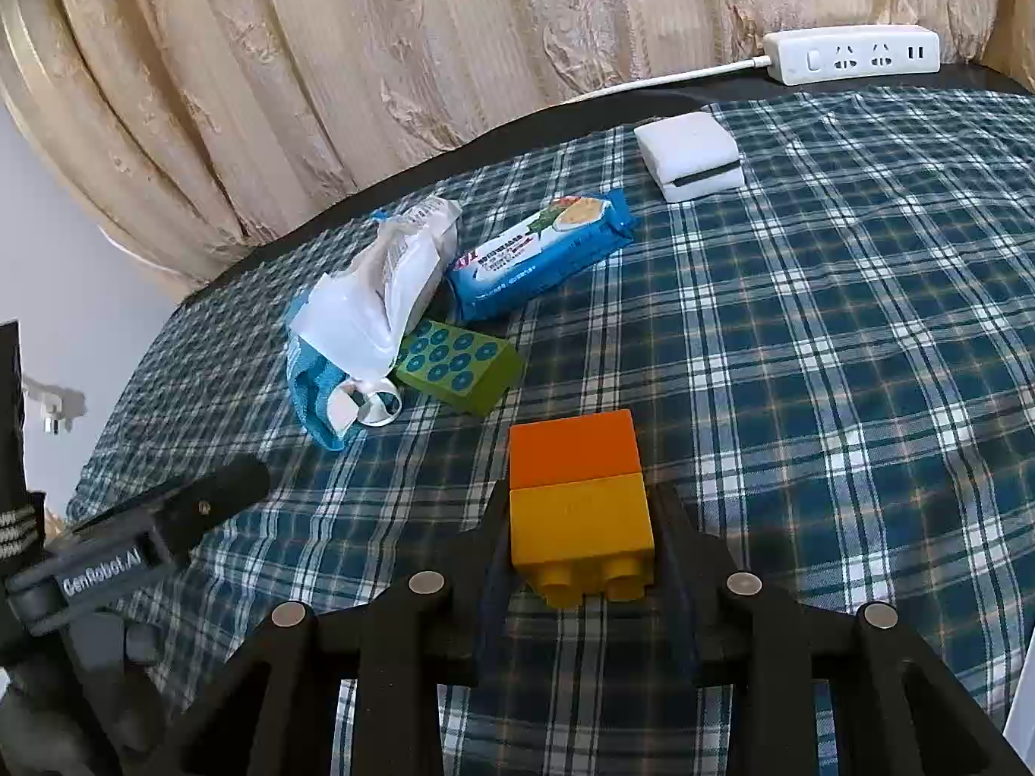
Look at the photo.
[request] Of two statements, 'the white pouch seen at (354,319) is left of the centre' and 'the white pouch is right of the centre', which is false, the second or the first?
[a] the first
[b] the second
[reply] [b]
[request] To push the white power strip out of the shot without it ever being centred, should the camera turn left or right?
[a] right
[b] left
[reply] [b]
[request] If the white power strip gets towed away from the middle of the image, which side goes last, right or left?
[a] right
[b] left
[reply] [b]
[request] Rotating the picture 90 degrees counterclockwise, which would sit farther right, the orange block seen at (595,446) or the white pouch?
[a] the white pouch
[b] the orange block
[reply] [b]
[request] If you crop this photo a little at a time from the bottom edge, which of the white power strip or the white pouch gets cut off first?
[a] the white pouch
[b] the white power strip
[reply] [a]
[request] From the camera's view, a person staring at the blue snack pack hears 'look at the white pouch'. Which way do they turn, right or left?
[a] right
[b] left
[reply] [b]
